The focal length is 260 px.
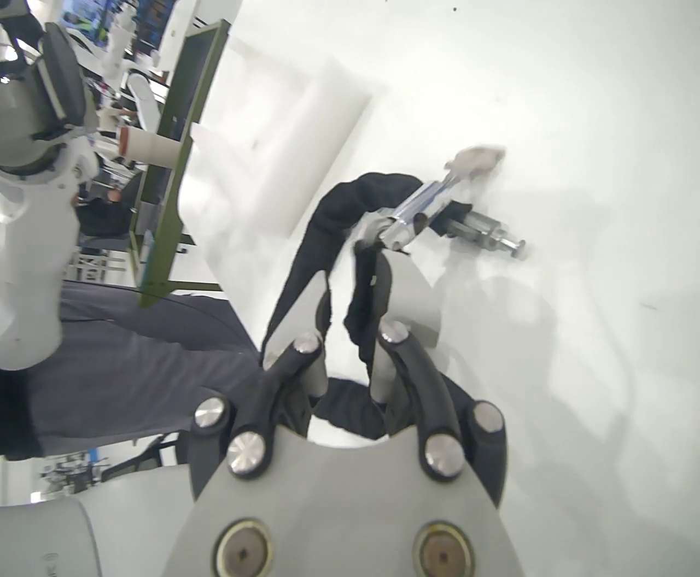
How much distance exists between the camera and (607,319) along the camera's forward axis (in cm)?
11.8

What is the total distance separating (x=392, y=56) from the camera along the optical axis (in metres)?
0.206

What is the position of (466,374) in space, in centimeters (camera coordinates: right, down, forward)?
(7.0, 5.9, 15.7)

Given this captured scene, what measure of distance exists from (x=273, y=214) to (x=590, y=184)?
22.9 centimetres

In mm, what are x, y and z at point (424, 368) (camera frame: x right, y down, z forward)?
(21, 27, 76)

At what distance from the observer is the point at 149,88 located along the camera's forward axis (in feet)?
5.796

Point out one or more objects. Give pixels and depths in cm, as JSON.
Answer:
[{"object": "key", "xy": [476, 160], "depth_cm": 14.7}, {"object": "flat white slab", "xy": [305, 148], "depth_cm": 22.1}]

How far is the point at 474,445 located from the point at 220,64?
62.4 cm

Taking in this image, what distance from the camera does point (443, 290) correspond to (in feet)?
0.557

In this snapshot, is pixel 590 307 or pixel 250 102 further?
pixel 250 102

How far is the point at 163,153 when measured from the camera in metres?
0.632

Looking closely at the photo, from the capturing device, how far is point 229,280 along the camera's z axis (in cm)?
36.0

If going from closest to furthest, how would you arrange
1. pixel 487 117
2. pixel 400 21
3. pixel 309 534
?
pixel 309 534
pixel 487 117
pixel 400 21

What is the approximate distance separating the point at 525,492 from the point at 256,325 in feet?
0.914

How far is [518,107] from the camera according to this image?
0.147 m

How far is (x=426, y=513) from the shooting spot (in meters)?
0.049

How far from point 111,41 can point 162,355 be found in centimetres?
204.9

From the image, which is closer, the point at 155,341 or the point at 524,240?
the point at 524,240
